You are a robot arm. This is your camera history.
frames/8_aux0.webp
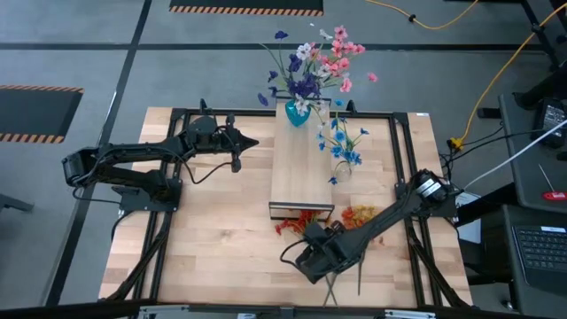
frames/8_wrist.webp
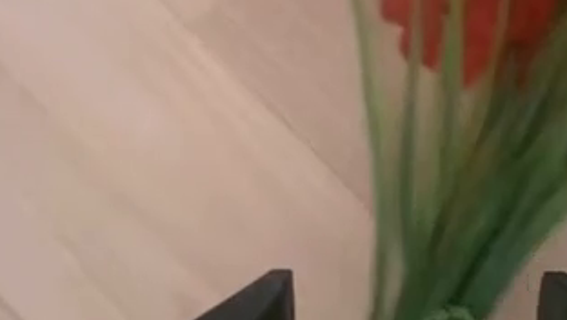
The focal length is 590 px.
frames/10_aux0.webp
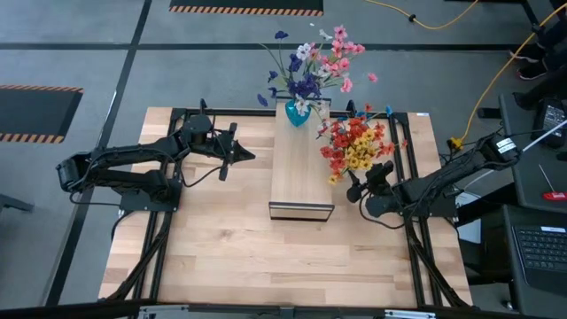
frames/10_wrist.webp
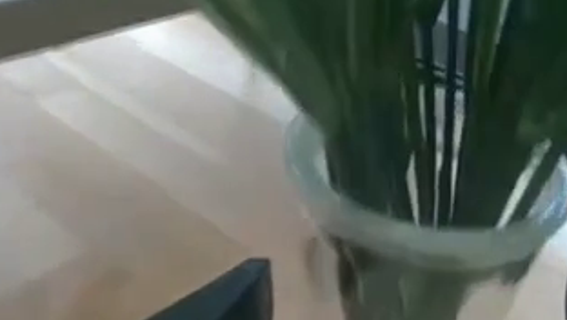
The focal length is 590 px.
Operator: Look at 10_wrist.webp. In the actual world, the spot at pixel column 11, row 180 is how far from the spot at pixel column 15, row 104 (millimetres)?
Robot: 85 mm or so.
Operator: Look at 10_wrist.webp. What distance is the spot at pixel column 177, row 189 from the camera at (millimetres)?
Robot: Approximately 325 mm.
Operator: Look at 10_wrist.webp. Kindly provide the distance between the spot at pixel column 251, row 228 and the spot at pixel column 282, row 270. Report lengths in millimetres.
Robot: 33 mm or so.
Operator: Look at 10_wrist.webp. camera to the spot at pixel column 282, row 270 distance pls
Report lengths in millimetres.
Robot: 274 mm or so.
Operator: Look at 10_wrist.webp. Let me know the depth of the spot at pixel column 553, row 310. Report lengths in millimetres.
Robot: About 252 mm from the camera.
